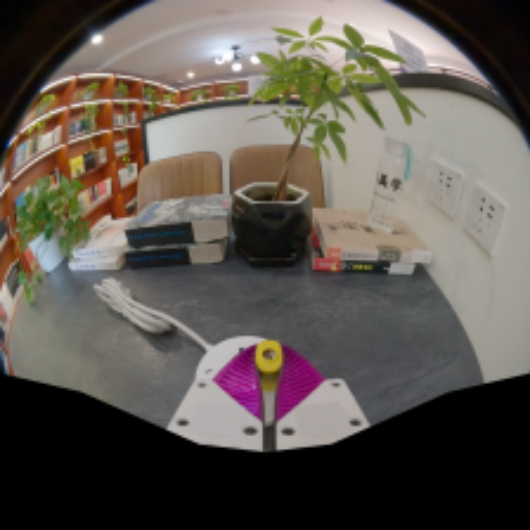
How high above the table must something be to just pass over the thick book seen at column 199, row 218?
9.0 centimetres

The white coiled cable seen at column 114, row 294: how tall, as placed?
4.1 centimetres

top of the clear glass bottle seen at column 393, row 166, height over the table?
22.8 centimetres

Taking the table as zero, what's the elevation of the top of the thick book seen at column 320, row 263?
2.8 centimetres

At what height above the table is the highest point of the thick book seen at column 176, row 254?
3.6 centimetres

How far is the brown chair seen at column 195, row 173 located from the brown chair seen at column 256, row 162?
26.4 centimetres

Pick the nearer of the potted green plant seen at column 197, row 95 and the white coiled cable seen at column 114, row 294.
The white coiled cable

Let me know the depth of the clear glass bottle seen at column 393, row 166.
28.8 centimetres

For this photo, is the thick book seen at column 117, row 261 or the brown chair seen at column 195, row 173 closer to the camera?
The thick book

